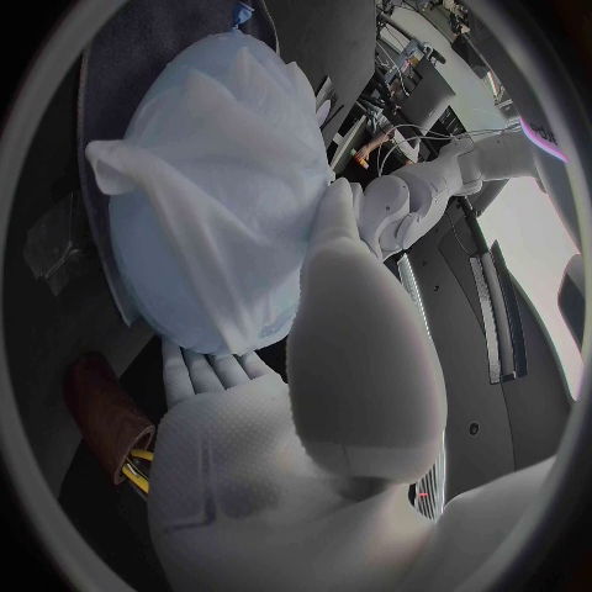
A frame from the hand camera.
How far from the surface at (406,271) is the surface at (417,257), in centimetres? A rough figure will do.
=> ~27 cm
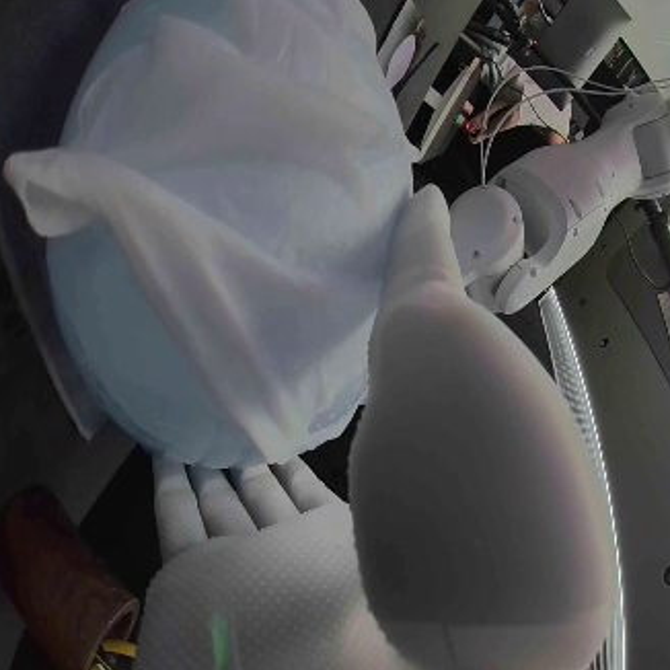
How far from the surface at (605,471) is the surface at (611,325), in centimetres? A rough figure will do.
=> ~94 cm
